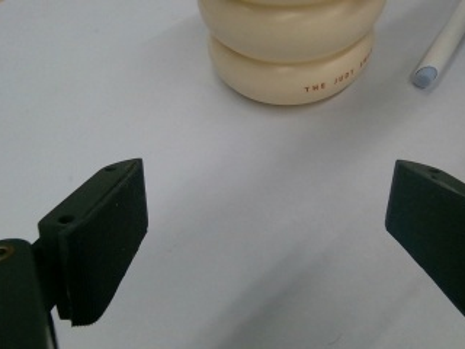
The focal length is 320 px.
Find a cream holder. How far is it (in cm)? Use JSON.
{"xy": [291, 47], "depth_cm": 15.2}
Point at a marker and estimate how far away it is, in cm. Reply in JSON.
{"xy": [438, 55], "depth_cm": 19.3}
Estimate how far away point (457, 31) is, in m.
0.204
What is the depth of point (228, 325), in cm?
13.8
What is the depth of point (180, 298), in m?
0.146
